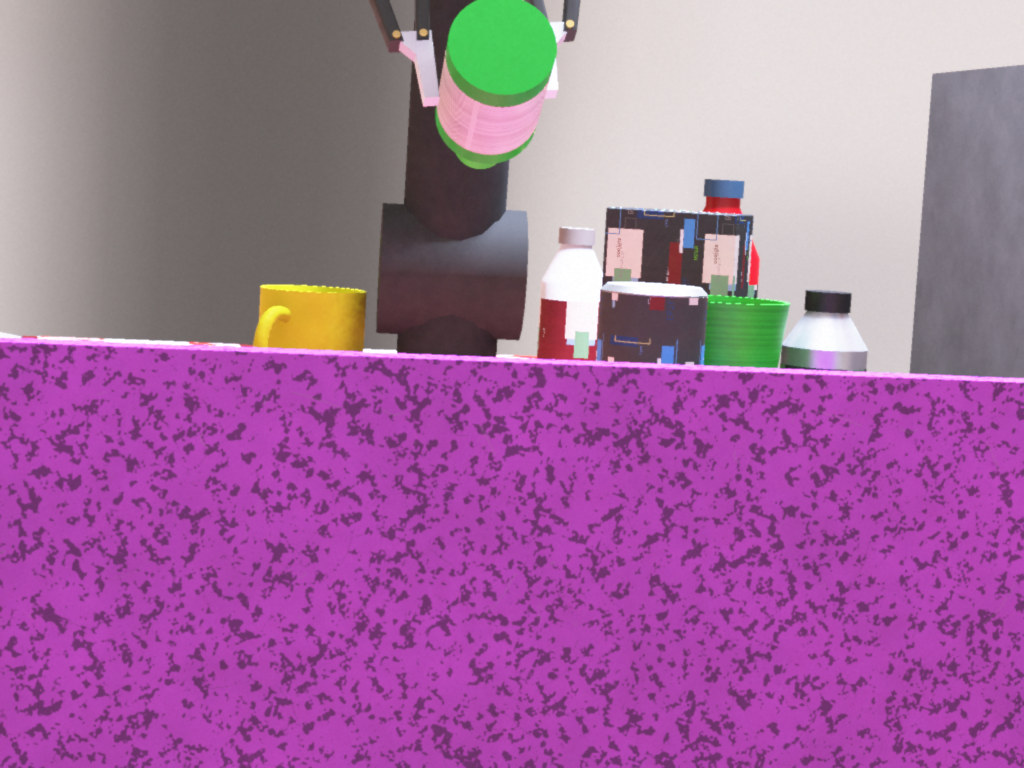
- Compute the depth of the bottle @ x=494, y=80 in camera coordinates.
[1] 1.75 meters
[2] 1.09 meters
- 2
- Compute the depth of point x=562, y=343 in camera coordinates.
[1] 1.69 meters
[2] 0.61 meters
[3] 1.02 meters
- 1
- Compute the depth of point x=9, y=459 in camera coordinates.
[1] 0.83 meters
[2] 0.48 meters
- 1
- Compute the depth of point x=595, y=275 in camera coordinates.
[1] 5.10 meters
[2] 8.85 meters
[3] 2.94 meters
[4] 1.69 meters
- 4
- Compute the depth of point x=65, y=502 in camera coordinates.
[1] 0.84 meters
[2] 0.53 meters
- 1
